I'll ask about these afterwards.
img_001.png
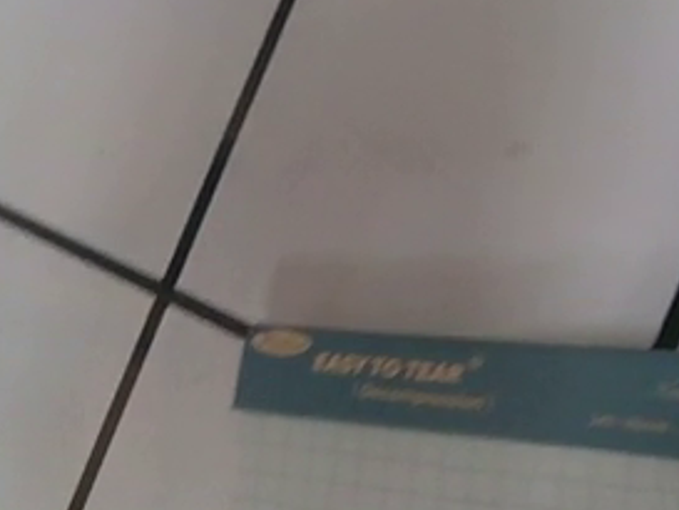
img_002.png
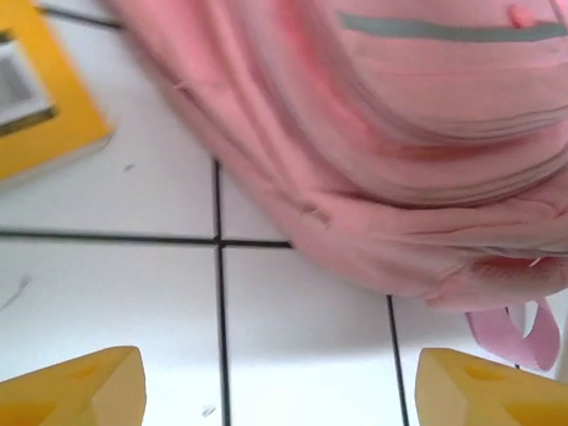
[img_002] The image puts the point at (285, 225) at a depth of 9.1 inches.
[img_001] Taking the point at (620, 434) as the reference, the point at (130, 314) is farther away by 2.2 inches.
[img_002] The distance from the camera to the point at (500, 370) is 3.2 inches.
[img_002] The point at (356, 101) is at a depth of 7.8 inches.
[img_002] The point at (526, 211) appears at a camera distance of 9.8 inches.
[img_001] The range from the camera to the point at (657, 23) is 6.9 inches.
